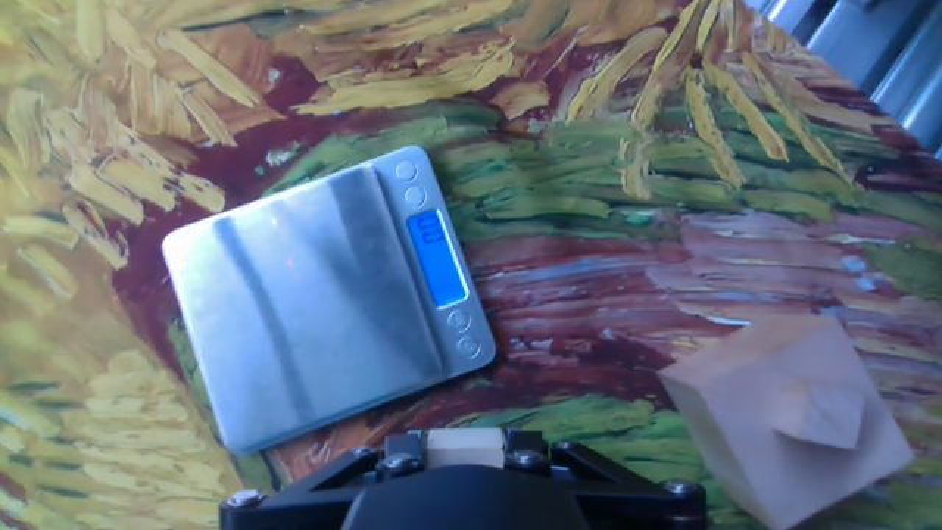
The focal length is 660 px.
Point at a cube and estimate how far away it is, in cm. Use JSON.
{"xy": [797, 435], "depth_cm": 22.5}
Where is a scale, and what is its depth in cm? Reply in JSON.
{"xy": [334, 318], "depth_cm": 29.4}
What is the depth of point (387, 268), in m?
0.296
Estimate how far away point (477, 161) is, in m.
0.308
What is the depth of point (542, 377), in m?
0.301
